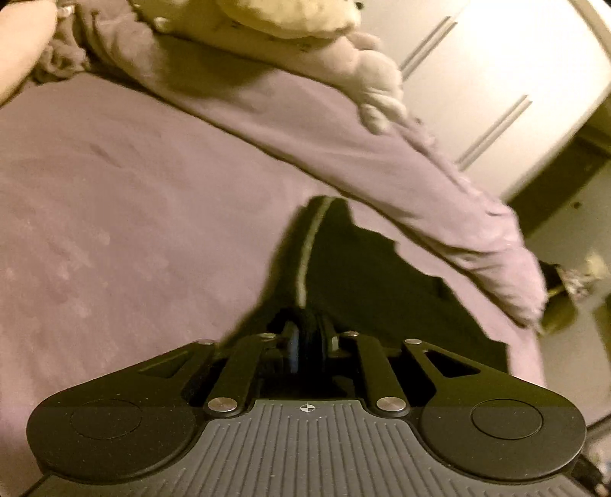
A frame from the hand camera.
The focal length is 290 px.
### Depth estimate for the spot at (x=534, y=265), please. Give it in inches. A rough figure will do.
Approximately 29 in.

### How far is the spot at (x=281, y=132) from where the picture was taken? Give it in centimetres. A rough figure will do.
Approximately 50 cm.

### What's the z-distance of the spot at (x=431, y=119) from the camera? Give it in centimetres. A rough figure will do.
Approximately 179 cm.

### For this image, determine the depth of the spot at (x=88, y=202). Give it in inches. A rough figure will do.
Approximately 10 in.

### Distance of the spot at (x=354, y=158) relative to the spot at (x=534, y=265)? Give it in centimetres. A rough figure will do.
Approximately 74 cm.

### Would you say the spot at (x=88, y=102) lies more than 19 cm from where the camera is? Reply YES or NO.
YES.

